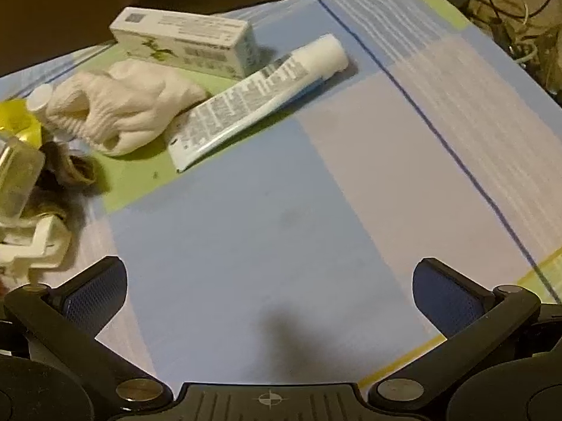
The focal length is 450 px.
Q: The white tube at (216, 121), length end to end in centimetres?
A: 14.1 centimeters.
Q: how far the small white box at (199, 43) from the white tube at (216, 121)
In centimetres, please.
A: 6.0 centimeters.
